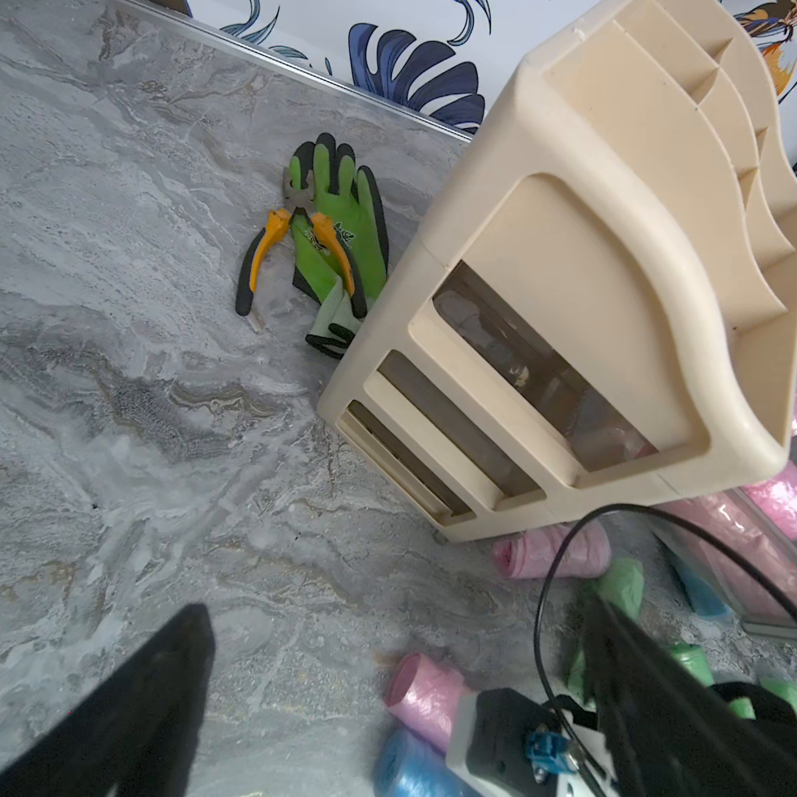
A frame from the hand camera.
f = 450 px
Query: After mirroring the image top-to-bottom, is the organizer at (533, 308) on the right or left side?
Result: right
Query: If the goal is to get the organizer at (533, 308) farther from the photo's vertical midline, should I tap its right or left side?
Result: left
